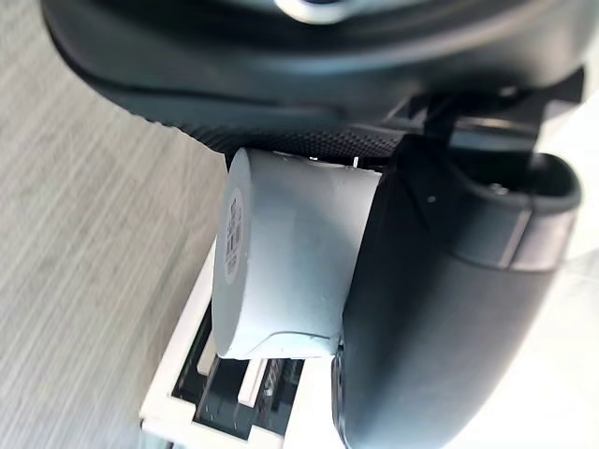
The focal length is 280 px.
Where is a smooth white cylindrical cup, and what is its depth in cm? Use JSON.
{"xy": [294, 215], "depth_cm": 7.5}
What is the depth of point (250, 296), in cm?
7.3
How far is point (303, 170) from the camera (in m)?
0.081
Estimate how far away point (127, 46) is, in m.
0.041
